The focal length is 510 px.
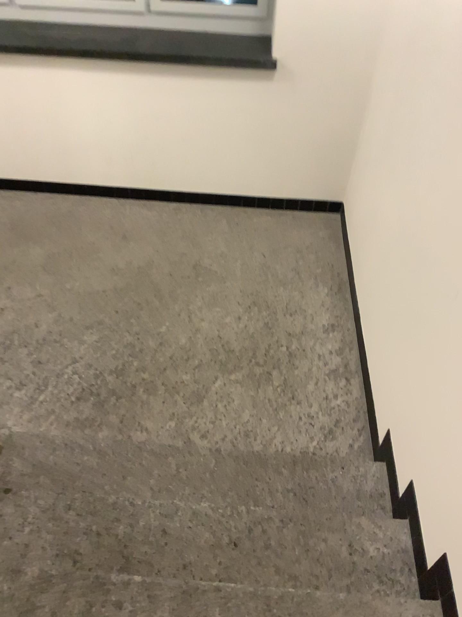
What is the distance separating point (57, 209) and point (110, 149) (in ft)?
1.87

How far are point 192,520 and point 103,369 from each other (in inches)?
41.2

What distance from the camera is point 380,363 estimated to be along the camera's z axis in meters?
2.30

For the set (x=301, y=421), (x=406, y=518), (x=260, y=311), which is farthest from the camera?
(x=260, y=311)

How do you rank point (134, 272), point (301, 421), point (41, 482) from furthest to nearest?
point (134, 272) → point (301, 421) → point (41, 482)

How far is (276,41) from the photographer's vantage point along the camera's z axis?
2787 mm

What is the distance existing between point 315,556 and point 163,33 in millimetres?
2881

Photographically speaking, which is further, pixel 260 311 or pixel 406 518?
pixel 260 311

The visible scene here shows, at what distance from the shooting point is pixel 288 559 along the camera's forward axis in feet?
5.28

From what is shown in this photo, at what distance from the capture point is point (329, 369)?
2.62m

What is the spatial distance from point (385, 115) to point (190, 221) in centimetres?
145

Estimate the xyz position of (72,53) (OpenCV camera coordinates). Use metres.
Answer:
(-0.92, -1.45, 2.96)

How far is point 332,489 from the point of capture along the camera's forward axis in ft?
6.54

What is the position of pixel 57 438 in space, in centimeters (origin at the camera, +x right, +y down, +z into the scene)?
(-74, 59, 219)

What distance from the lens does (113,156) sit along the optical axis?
3.36 meters

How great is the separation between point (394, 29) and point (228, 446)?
81.1 inches

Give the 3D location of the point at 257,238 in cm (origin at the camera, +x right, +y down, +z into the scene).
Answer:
(18, -42, 334)

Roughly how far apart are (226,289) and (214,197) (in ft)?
2.76

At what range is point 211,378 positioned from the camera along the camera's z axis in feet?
8.39

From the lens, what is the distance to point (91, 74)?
3.00m

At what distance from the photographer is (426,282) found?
1.77 meters

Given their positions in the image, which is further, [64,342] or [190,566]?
[64,342]

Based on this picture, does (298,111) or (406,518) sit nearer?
(406,518)
